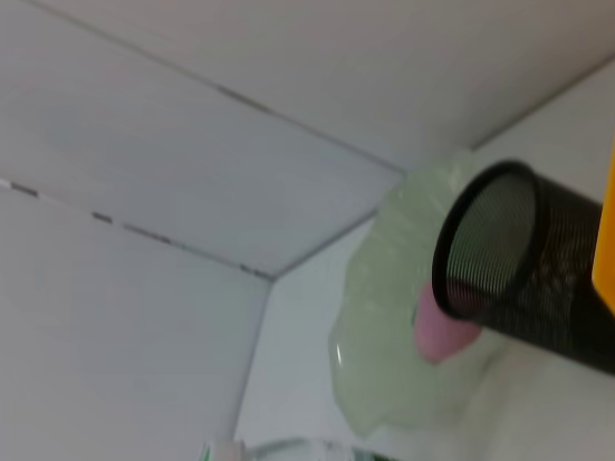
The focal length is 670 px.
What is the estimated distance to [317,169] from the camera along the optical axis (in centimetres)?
68.2

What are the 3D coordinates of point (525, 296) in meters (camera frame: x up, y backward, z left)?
(-0.030, -0.303, -0.098)

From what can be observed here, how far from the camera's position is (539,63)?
0.478 meters

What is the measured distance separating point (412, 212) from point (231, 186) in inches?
10.37

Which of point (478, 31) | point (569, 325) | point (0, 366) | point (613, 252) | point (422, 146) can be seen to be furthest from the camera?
point (0, 366)

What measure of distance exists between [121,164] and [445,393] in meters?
0.483

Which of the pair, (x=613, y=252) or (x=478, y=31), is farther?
(x=478, y=31)

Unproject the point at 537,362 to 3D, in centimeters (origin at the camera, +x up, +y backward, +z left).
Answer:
(-8.2, -41.8, -14.3)

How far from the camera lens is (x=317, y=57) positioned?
1.723ft

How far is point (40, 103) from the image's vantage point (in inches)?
26.92

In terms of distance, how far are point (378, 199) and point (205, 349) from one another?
14.82 inches

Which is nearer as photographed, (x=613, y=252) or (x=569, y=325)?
(x=613, y=252)

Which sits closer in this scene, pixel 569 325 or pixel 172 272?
pixel 569 325

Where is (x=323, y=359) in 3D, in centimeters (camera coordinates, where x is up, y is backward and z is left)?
(-14.1, -72.9, -1.7)

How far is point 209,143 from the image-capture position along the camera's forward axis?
68.4cm

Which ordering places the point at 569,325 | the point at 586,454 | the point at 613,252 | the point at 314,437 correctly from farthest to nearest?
the point at 314,437 → the point at 586,454 → the point at 569,325 → the point at 613,252

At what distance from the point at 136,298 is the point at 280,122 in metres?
0.414

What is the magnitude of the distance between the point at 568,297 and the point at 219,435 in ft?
2.321

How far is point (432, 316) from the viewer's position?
0.455 meters

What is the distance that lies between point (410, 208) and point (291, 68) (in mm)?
149

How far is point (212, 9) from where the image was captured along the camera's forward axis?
1.652 ft

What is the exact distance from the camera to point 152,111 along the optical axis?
652mm

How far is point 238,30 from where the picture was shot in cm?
51.8
